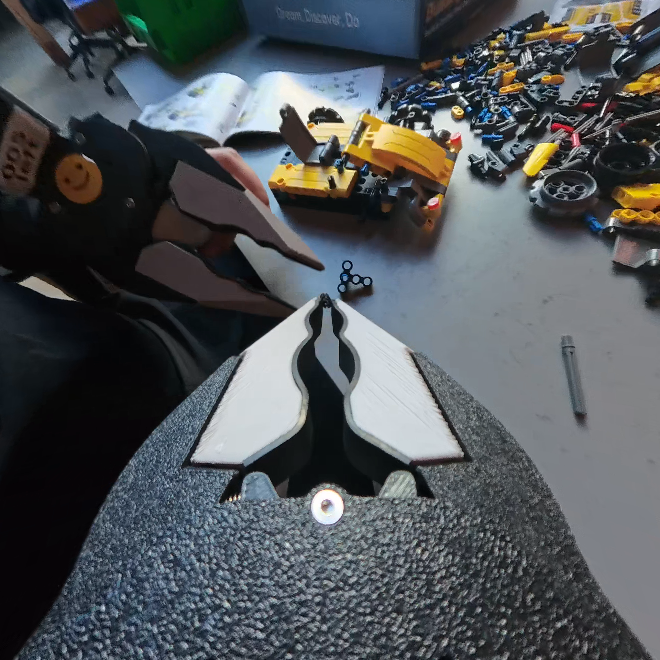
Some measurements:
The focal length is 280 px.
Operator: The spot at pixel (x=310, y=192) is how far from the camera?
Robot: Somewhere near 0.222 meters.
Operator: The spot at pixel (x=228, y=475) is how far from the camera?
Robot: Somewhere near 0.060 meters.
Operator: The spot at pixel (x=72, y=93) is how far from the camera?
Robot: Somewhere near 2.809 meters.
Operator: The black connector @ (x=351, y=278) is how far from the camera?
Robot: Somewhere near 0.196 meters.
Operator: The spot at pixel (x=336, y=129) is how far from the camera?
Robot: Somewhere near 0.235 meters.
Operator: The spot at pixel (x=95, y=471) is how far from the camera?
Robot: Somewhere near 0.195 meters.
